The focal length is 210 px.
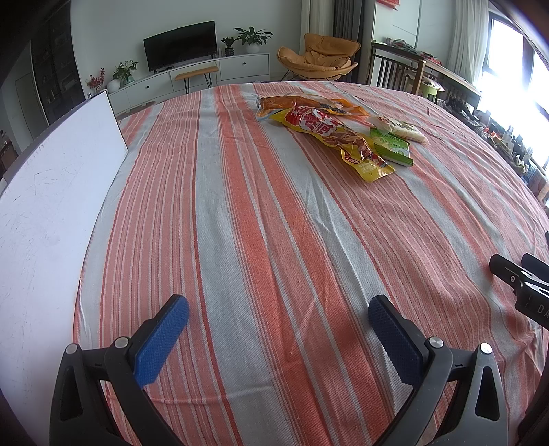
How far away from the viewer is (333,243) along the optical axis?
0.453 feet

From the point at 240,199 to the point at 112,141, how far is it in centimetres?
19.6

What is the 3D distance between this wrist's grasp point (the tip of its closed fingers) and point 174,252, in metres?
0.075

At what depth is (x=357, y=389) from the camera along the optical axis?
8.4 centimetres

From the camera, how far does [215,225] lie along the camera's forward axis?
5.78 inches

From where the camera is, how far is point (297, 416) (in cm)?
7.7

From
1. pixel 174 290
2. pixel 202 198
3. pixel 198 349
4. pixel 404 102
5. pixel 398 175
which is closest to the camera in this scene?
pixel 198 349

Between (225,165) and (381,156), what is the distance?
16.4 cm

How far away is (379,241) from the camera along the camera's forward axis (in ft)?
0.455

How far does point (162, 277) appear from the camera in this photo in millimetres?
122

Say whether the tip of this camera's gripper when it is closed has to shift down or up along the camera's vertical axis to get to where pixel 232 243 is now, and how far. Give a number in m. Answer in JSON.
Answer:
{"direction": "up", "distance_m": 0.030}

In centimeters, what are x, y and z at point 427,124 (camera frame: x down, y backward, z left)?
(-22.7, -30.0, -30.2)

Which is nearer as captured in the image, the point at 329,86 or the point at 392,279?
the point at 392,279

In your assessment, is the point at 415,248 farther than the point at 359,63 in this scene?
No

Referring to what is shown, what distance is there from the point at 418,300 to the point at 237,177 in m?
0.170

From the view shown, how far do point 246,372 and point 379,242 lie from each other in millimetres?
119

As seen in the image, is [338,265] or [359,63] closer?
[338,265]

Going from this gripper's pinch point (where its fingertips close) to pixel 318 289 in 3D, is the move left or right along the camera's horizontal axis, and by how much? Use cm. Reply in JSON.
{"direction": "right", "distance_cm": 2.4}

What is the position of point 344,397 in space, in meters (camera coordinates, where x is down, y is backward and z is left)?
(0.082, -0.082, -0.035)

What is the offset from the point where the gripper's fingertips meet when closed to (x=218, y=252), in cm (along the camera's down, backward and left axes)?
(-2.5, -0.4, 3.8)

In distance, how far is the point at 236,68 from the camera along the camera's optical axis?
1.883m

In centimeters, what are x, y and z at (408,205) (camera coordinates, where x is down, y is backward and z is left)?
(-2.8, -16.1, -11.7)

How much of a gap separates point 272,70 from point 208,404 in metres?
2.870

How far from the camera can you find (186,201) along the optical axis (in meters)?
0.162

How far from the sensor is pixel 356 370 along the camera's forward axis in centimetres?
9.0

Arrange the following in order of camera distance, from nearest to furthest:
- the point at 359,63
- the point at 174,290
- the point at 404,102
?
the point at 174,290
the point at 404,102
the point at 359,63

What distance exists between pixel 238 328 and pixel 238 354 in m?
0.015
